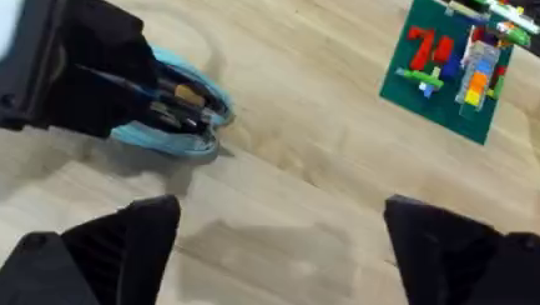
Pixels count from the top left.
Operator: What distance is the bag at x=181, y=124 from the camera at? Reply in plain English.
Robot: The camera sees the bag at x=181, y=124 at a depth of 49.8 cm.
Operator: What distance is pixel x=444, y=169 from the camera at? Reply in plain English.
Robot: The camera sees pixel x=444, y=169 at a depth of 58.3 cm.
Operator: What distance is pixel x=399, y=80 from the camera at? Reply in plain English.
Robot: The camera sees pixel x=399, y=80 at a depth of 59.1 cm.
Operator: What distance is pixel x=197, y=90 from the camera at? Reply in plain English.
Robot: The camera sees pixel x=197, y=90 at a depth of 49.9 cm.
Operator: What distance is pixel x=183, y=110 from the camera at? Reply in plain English.
Robot: The camera sees pixel x=183, y=110 at a depth of 49.6 cm.
Operator: What distance is pixel x=232, y=54 from the camera at? Reply in plain English.
Robot: The camera sees pixel x=232, y=54 at a depth of 55.9 cm.
Operator: please estimate depth for pixel x=384, y=166
Reply in plain English.
Robot: The z-distance from the camera to pixel x=384, y=166 is 56.8 cm.
Operator: I want to know how far pixel x=232, y=54 is from the bag at x=181, y=124. Reply in plain English.
Robot: The bag at x=181, y=124 lies at a distance from pixel x=232, y=54 of about 11.8 cm.
